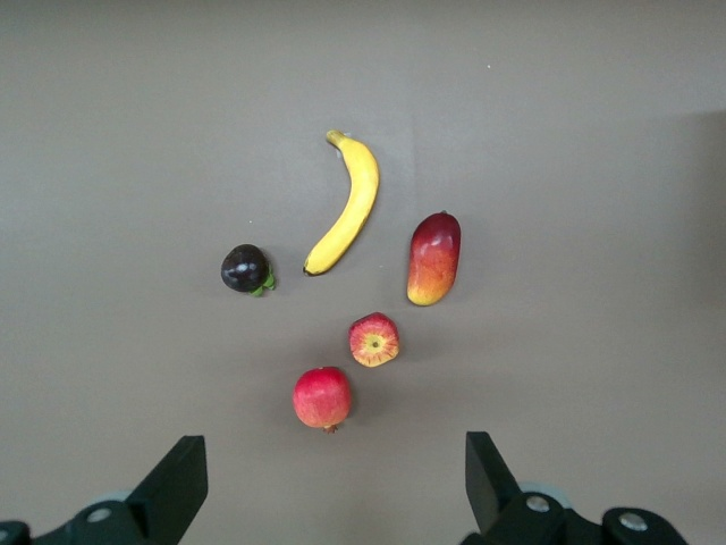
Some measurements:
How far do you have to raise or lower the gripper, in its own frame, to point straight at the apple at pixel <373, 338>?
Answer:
It's 4.9 cm down in the gripper's frame.
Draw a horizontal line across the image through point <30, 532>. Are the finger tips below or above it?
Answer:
In the image, the finger tips are above point <30, 532>.
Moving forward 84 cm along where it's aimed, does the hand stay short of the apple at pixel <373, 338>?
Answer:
No
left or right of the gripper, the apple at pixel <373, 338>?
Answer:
Right, that's it.
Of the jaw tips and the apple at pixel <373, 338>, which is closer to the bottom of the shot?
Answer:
The jaw tips are closer to the bottom edge than the apple at pixel <373, 338>.
